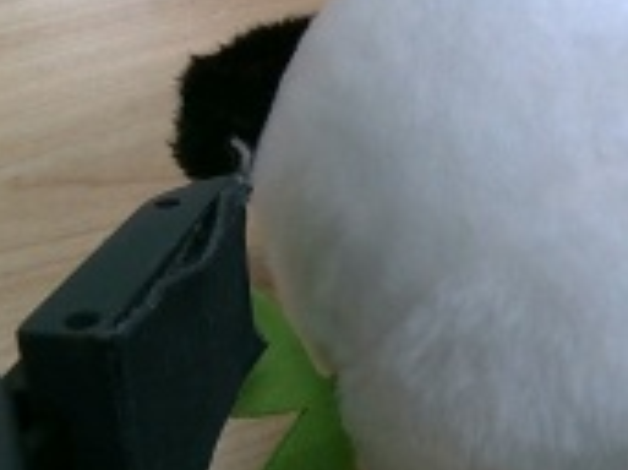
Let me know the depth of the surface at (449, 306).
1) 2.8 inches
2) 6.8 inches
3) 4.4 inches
3
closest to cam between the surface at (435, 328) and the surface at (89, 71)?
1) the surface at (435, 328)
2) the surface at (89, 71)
1
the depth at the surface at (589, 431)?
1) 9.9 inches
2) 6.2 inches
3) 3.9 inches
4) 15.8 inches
3
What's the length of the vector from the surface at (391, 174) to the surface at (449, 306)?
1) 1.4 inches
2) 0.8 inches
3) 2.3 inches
2
